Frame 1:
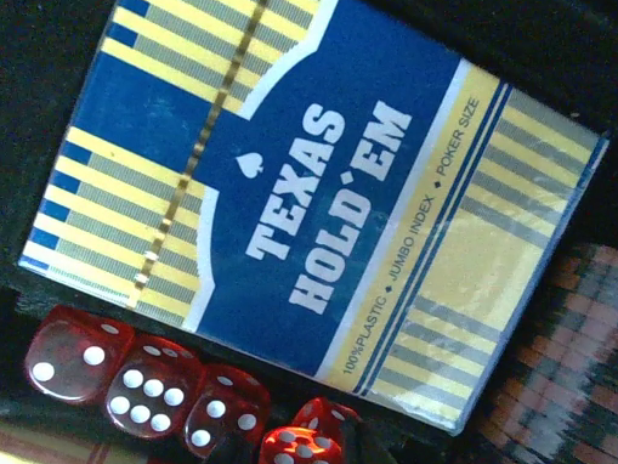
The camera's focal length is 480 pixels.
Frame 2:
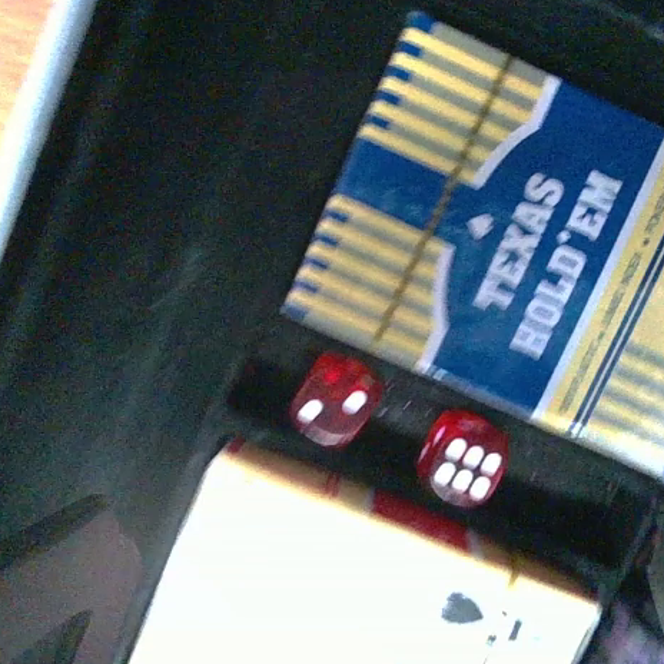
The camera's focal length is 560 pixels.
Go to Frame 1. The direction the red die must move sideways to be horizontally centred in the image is right.
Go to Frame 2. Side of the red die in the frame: right.
